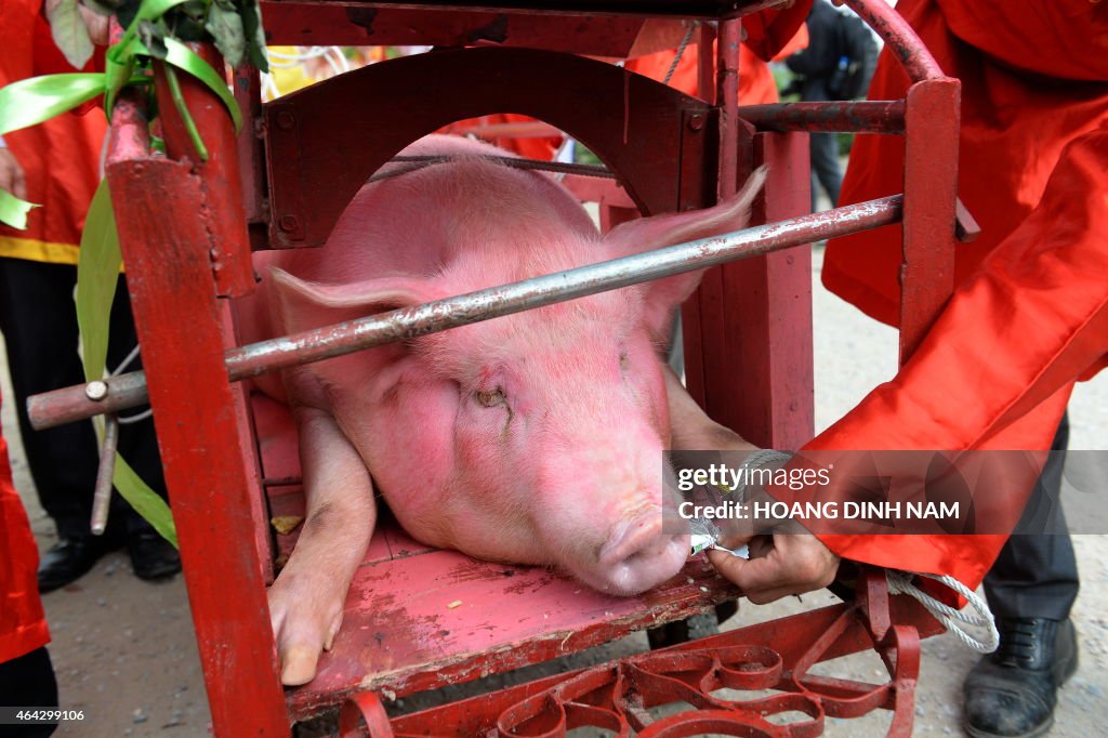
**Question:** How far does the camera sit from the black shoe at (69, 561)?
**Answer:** 237.5cm

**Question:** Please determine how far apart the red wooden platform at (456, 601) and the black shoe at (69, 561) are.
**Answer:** 128.4cm

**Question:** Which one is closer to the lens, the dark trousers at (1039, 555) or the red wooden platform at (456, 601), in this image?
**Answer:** the red wooden platform

